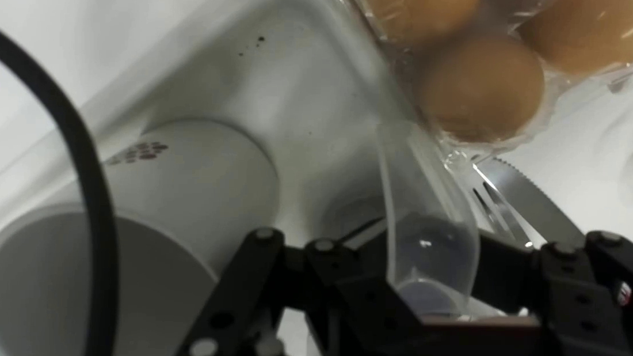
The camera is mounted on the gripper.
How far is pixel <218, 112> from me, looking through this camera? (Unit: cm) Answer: Pixel <218, 112> sits about 20.4 centimeters away.
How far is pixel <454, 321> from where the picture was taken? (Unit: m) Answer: I'd say 0.099 meters.
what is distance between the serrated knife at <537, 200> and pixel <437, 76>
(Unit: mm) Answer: Straight line: 112 millimeters.
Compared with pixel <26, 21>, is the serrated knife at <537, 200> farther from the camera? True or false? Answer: true
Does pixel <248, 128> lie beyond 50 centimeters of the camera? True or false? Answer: false
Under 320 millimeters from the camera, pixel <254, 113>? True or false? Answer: true
